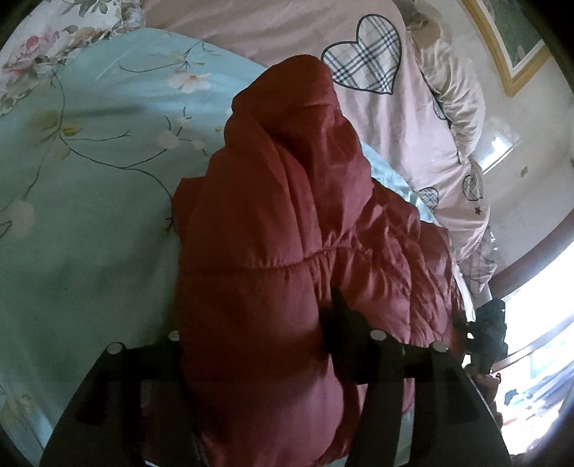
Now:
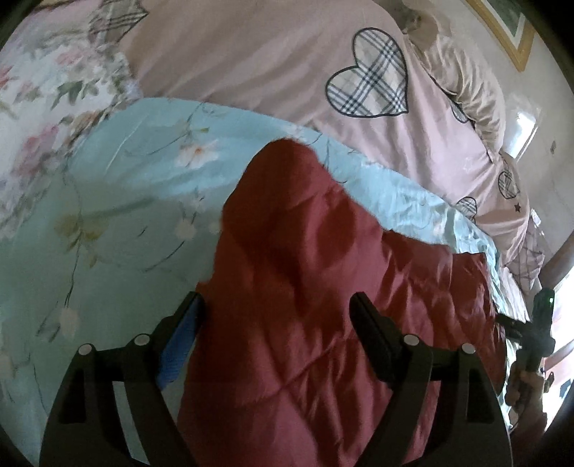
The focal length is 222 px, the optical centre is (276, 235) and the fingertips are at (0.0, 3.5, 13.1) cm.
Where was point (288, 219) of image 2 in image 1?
[306, 113]
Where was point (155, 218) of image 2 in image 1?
[139, 124]
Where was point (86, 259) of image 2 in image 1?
[58, 153]
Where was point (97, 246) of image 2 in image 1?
[73, 141]
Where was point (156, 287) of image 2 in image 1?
[130, 187]
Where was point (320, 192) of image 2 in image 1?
[332, 106]
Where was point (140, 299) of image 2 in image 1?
[109, 197]
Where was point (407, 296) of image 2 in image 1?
[385, 228]
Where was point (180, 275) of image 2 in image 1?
[158, 179]
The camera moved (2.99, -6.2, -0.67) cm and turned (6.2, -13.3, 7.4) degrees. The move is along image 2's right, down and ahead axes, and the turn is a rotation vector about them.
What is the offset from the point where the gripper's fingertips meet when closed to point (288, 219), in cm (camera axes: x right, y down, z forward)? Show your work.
Same point in image 1: (306, 113)
Lens distortion: too large to triangulate
Depth: about 13.3 cm
Right of the camera = (x - centre x) * depth / focal length = (288 - 276) * 13.3 / 222 = 0.7 cm
Down from the camera = (y - centre y) * depth / focal length = (219 - 235) * 13.3 / 222 = -1.0 cm
From the fingertips = (right, down, depth) - fingertips = (0.7, -1.0, 13.3) - (0.0, 3.5, 13.1) = (0.7, -4.5, 0.2) cm
Between the fingers? no
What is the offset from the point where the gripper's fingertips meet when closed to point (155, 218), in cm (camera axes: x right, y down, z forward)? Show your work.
Same point in image 1: (139, 124)
Lens distortion: too large to triangulate
Depth: about 23.9 cm
Right of the camera: about -14.7 cm
Down from the camera: about -2.1 cm
From the fingertips = (right, down, depth) - fingertips = (-14.7, -2.1, 23.9) - (0.0, 3.5, 13.1) = (-14.7, -5.6, 10.8) cm
Between the fingers? no
